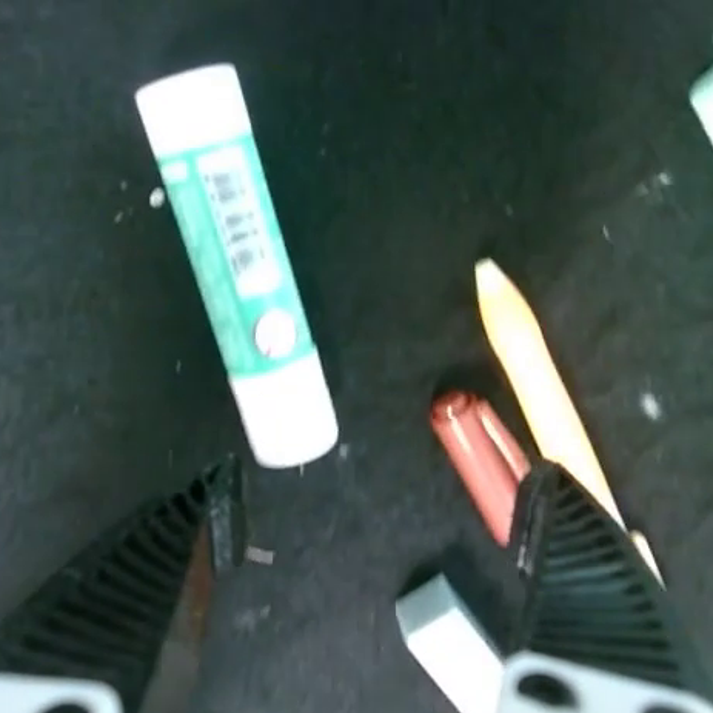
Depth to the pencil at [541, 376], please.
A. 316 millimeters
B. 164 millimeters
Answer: B. 164 millimeters
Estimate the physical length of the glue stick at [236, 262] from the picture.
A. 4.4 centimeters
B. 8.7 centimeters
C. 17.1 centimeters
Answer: B. 8.7 centimeters
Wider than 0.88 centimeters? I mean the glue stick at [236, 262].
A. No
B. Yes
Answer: B. Yes
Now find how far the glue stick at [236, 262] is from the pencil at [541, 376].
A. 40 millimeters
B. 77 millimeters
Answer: B. 77 millimeters
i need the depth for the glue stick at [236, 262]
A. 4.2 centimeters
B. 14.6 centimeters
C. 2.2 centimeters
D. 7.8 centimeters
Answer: B. 14.6 centimeters
